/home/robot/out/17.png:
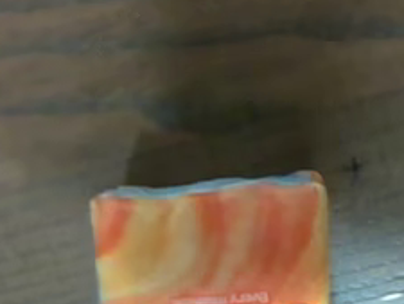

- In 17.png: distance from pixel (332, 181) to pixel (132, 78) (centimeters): 6
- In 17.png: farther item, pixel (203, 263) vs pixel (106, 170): pixel (106, 170)
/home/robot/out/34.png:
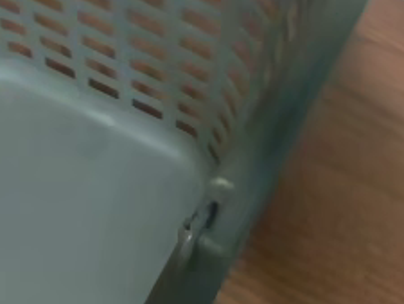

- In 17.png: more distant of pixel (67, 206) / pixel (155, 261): pixel (67, 206)
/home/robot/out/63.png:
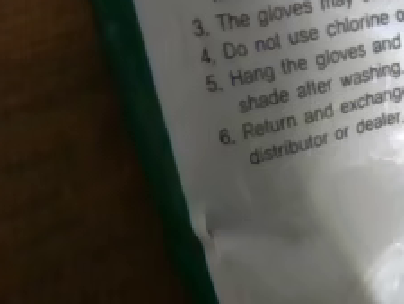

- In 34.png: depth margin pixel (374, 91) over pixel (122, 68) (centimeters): 8
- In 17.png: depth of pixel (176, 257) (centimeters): 12
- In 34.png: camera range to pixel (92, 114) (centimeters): 50
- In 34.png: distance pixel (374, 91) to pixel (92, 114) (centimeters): 24
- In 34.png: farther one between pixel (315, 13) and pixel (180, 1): pixel (180, 1)
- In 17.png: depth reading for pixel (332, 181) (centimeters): 15
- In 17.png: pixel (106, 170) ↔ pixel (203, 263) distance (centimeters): 5
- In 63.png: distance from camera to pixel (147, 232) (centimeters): 9
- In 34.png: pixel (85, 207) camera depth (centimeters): 46
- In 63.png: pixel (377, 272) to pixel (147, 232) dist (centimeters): 4
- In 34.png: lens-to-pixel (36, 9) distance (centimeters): 43
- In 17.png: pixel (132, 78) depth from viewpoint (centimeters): 15
